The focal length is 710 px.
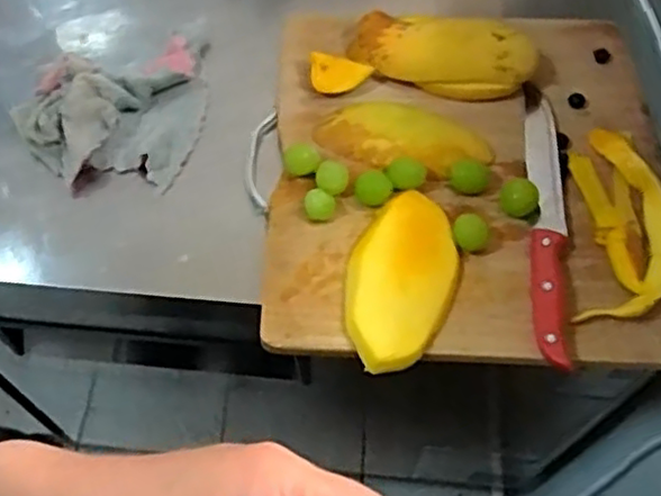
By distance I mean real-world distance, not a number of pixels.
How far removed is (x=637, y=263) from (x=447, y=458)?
0.51 m

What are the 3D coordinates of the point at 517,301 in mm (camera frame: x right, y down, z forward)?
(144, 40, 564)

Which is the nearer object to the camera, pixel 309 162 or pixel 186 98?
pixel 309 162

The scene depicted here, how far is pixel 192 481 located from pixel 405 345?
12.09 inches

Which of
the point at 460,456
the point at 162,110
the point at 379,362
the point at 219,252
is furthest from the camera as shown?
the point at 460,456

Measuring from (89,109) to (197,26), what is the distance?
0.15 m

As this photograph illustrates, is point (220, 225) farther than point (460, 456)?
No

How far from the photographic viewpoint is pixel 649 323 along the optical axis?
0.56m

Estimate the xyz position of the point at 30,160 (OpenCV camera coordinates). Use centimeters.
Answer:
(-27.3, -8.0, 63.7)

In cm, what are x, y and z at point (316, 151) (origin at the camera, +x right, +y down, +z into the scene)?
(-1.2, -8.3, 60.5)

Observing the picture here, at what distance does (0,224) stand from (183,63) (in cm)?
22.4

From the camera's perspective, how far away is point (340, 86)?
0.65 meters

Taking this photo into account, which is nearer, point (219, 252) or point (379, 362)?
point (379, 362)

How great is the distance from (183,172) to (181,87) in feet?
0.30

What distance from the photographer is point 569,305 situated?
0.56 metres

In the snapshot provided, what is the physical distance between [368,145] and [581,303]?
0.21m

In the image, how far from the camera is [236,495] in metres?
0.23

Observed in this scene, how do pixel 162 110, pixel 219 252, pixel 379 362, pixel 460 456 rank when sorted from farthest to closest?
1. pixel 460 456
2. pixel 162 110
3. pixel 219 252
4. pixel 379 362

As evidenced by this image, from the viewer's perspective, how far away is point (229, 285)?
1.906 ft

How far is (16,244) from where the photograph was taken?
0.60m

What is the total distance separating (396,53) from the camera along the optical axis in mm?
646

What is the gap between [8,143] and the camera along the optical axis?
25.56 inches

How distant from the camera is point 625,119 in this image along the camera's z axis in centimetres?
64.7
